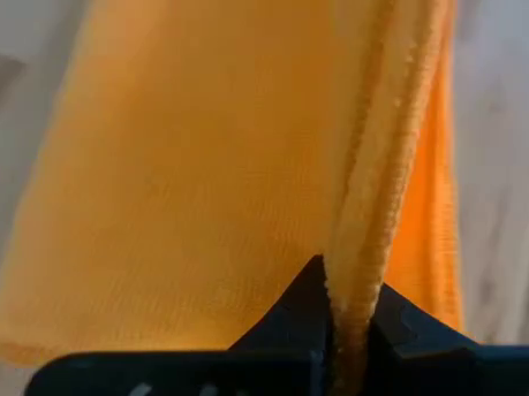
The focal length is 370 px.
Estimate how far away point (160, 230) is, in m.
0.137
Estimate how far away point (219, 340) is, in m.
0.128
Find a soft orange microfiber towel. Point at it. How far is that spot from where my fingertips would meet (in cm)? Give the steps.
Where the fingertips would meet: at (330, 272), depth ≈ 10.9 cm
Soft orange microfiber towel: at (251, 111), depth ≈ 14.9 cm
Ahead = object depth − fingertip depth = 14.9 − 10.9 = 4.0 cm
Right of the fingertips ≈ -2.7 cm
Down from the fingertips ≈ -5.8 cm
Total distance = √(ahead² + right² + down²) = √(4.0² + (-2.7)² + (-5.8)²) = 7.5 cm
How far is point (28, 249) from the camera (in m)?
0.133
